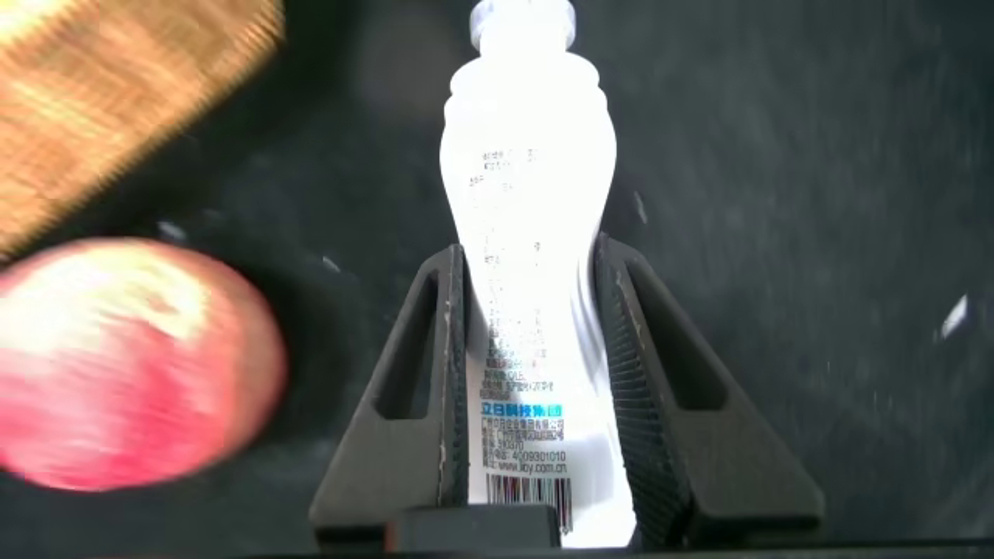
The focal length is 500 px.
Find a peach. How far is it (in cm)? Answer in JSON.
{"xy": [134, 365], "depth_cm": 11.4}
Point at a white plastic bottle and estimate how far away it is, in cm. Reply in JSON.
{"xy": [525, 233], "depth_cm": 10.8}
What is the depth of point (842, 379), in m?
0.203
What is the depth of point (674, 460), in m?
0.070
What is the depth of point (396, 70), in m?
0.193
